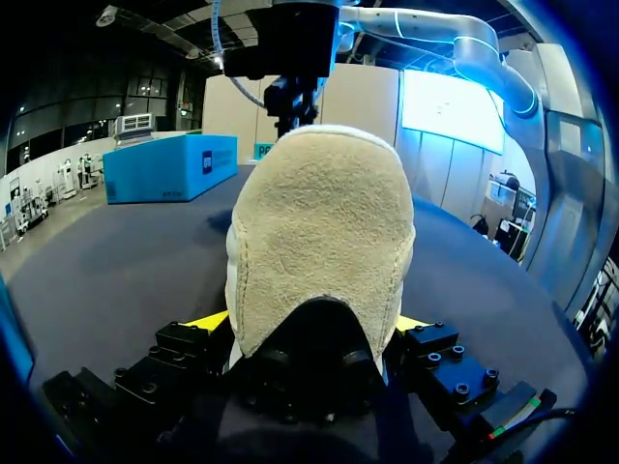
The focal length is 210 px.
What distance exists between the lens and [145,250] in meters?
0.194

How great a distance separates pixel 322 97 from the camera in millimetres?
1869

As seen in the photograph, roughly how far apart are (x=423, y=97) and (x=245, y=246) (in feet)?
7.055

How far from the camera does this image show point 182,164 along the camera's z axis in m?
0.336

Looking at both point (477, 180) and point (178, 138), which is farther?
point (477, 180)

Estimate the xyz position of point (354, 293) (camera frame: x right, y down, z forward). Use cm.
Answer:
(1.5, 1.9, 6.4)

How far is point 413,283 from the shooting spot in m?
0.185

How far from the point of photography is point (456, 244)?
0.283 meters

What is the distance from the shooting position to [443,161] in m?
1.928

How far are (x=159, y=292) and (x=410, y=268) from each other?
0.260 meters

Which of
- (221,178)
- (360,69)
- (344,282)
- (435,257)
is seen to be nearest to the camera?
(344,282)

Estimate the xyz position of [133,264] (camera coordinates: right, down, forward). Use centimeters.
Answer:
(-19.6, 3.1, 16.8)

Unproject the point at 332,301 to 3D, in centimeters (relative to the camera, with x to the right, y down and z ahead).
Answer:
(0.8, 2.0, 6.2)

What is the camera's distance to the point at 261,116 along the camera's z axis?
212.4cm

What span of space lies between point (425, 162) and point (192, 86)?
6537 mm

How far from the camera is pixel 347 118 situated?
1901mm

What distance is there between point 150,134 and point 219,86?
1357 millimetres

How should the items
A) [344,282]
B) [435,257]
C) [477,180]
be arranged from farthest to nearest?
[477,180]
[435,257]
[344,282]

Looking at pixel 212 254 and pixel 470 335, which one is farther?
pixel 212 254

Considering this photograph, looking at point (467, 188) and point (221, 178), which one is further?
point (467, 188)

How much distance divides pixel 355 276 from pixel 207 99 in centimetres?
300.5

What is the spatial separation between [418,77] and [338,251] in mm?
2267

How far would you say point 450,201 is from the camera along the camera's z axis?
2.136 m
